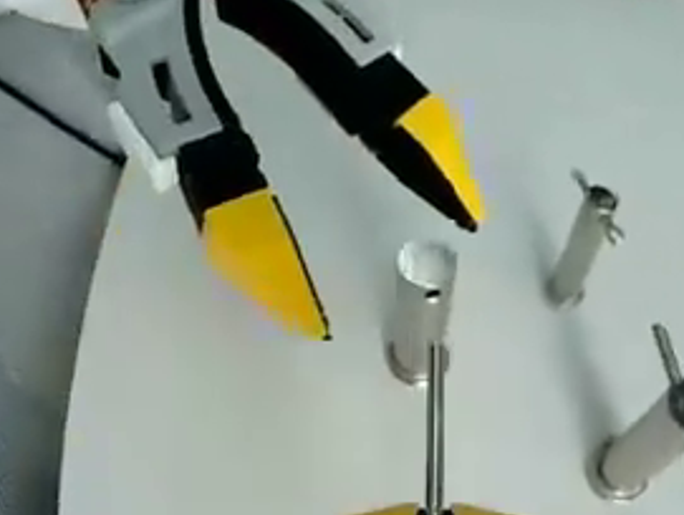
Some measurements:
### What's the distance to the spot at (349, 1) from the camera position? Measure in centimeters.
18.1

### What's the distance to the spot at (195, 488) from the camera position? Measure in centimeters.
18.3

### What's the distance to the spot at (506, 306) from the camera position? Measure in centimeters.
22.5

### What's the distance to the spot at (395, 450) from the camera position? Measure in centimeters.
18.8

